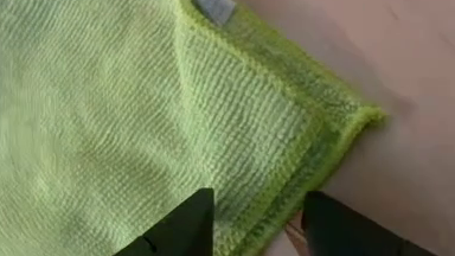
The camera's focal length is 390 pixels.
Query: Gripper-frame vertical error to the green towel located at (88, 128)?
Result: Up 1.5cm
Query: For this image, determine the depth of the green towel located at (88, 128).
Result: Around 13.2cm
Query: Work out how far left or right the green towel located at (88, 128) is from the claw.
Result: Left 6.0cm
